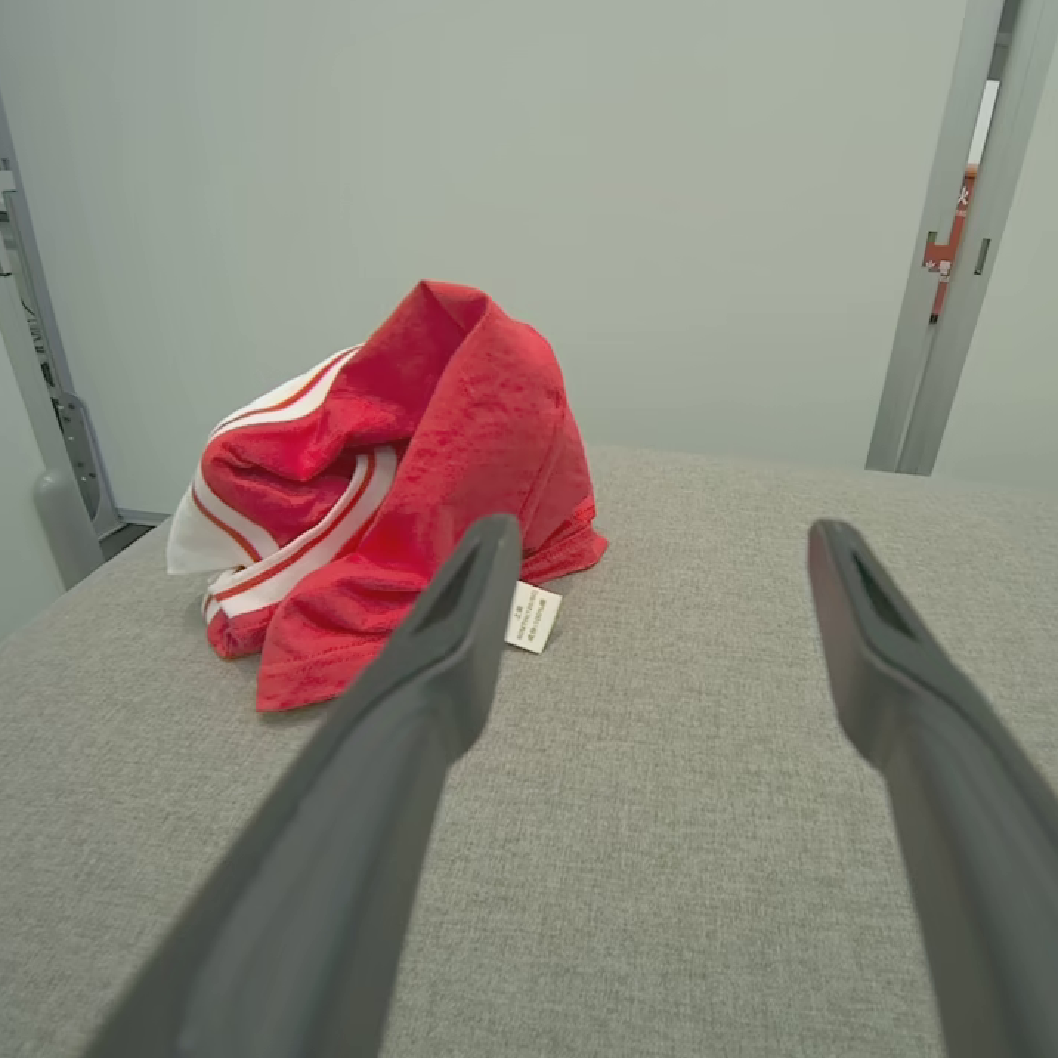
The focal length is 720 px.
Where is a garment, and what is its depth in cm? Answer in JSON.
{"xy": [398, 482], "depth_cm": 28.4}
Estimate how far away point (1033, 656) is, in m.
0.317
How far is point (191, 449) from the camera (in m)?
0.897
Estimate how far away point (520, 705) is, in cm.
28.0
